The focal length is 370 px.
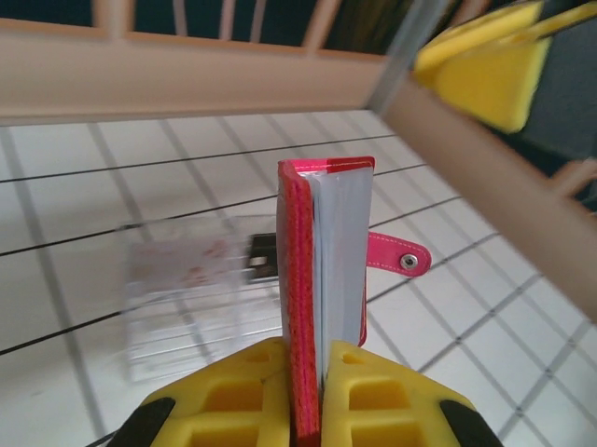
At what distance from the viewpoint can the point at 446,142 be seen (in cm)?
80.8

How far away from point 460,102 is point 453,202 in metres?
0.611

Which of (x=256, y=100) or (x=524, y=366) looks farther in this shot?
(x=256, y=100)

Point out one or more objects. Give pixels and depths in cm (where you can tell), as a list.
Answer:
- clear tray (178, 298)
- card holder (324, 270)
- dark credit card (263, 262): 36.1 cm

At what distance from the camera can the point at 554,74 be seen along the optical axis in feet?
0.447

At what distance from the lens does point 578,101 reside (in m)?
0.142

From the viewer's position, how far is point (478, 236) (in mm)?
670

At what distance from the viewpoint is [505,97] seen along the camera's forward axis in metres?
0.144

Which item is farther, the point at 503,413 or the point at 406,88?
the point at 406,88

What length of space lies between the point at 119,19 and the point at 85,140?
0.539 ft

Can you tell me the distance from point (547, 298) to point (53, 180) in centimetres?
74.8

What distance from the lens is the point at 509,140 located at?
2.330 ft

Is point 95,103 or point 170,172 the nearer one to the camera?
point 170,172

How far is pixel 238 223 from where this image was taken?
483mm

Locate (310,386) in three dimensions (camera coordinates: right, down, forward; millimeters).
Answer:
(2, 28, 63)

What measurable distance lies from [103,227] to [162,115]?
249mm

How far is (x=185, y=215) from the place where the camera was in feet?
1.511

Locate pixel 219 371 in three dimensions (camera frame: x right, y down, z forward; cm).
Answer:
(-1.6, 2.9, 7.4)
